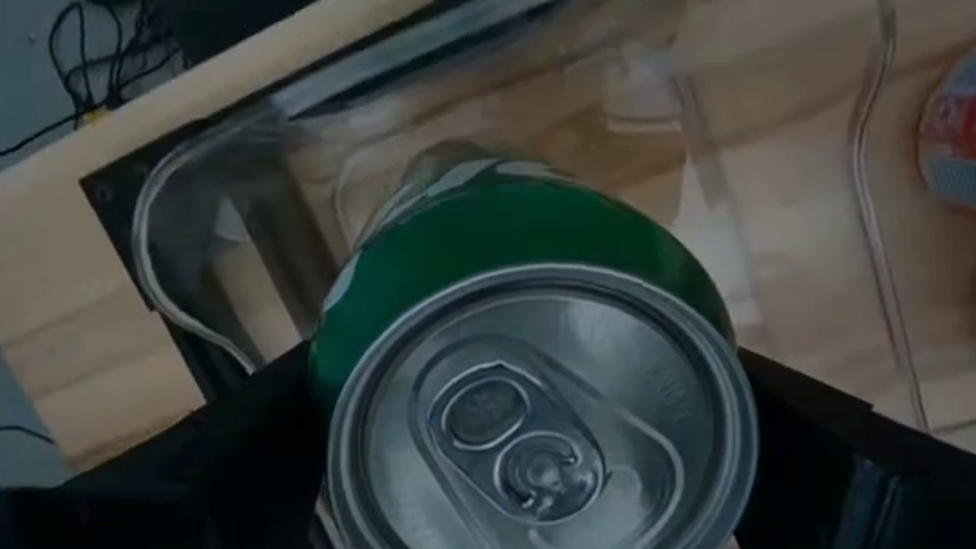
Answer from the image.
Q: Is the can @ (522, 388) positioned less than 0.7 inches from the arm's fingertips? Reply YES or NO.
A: NO
